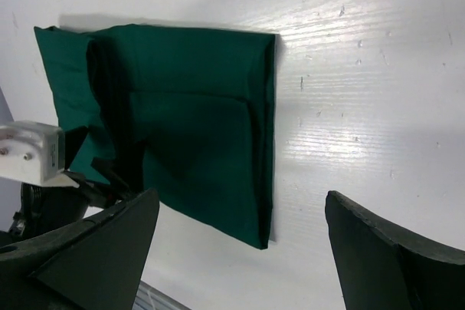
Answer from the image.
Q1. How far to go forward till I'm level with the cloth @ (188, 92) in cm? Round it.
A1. 18 cm

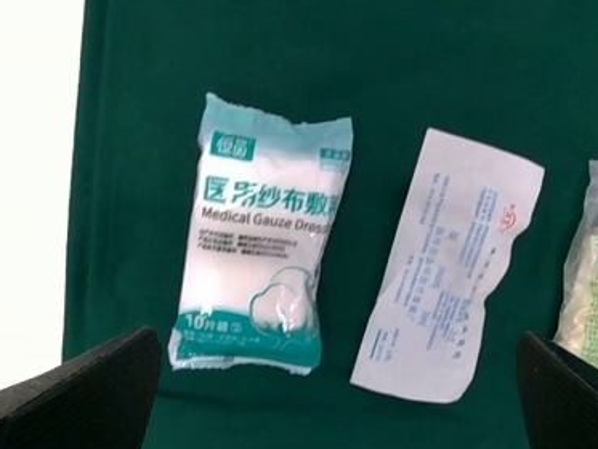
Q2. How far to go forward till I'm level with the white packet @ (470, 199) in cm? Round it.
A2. 10 cm

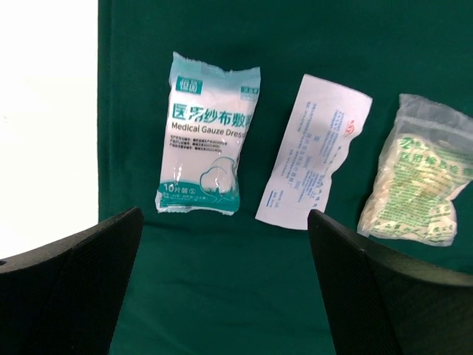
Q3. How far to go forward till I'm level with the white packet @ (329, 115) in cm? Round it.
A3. 8 cm

